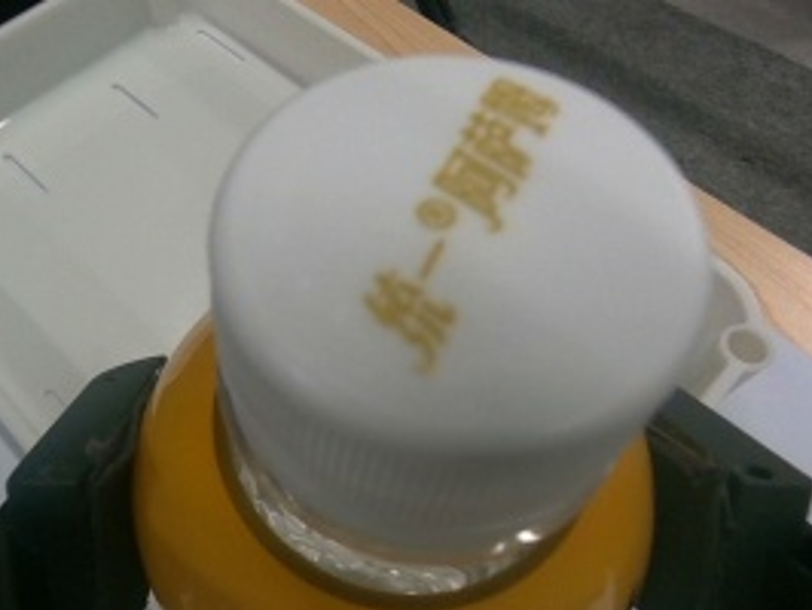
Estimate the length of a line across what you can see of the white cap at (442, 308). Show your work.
True span ≈ 3.5 cm
Endpoints: (215, 308), (703, 308)
Span in the image = 703 - 215 = 488 px
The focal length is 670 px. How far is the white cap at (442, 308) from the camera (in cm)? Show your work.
Distance = focal length × true span / span in the image = 670 × 3.5 / 488 = 4.8 cm
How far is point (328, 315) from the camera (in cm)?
4.6
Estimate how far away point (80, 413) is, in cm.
8.2
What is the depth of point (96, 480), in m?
0.07
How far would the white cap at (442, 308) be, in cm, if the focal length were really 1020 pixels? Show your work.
Distance = focal length × true span / span in the image = 1020 × 3.5 / 488 = 7.3 cm
